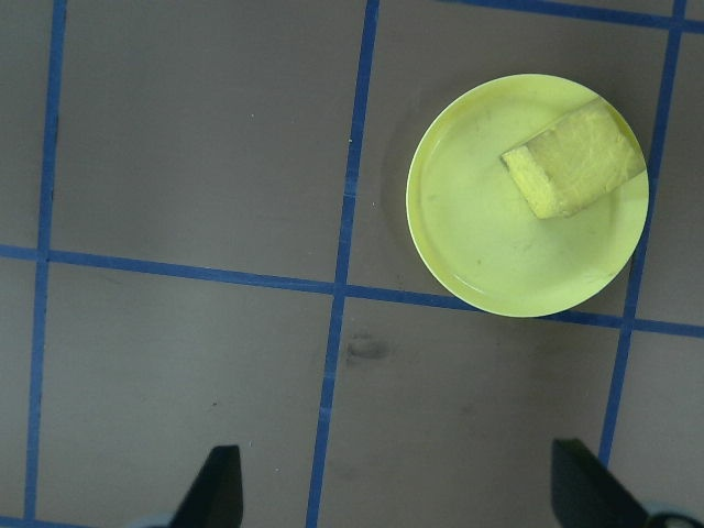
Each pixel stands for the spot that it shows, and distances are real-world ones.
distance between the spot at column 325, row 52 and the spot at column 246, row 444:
33.0 cm
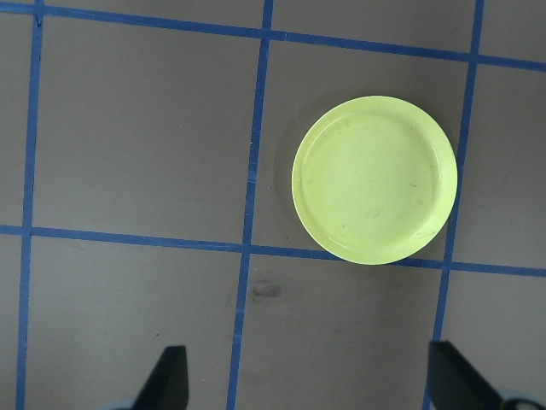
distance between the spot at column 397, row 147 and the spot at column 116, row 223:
32.9 cm
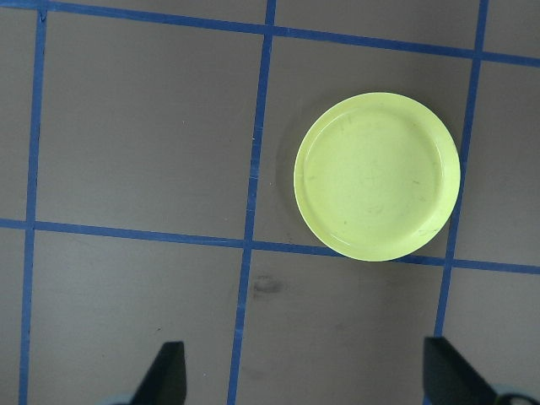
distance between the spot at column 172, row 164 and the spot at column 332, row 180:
18.1 cm
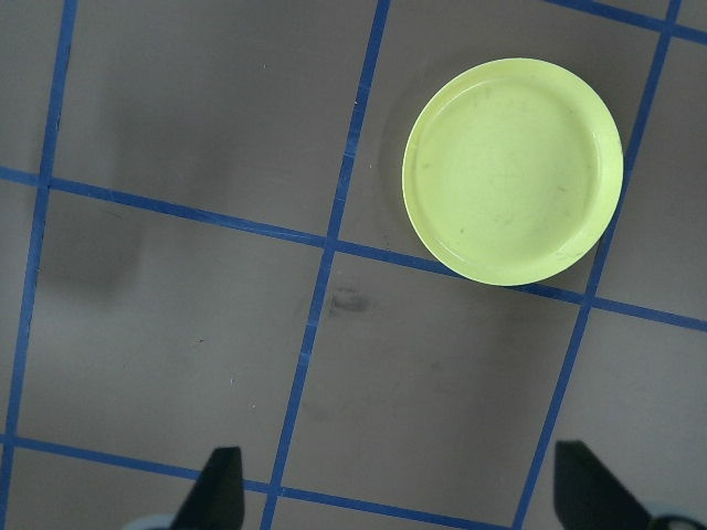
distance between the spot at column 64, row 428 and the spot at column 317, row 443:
23.2 cm
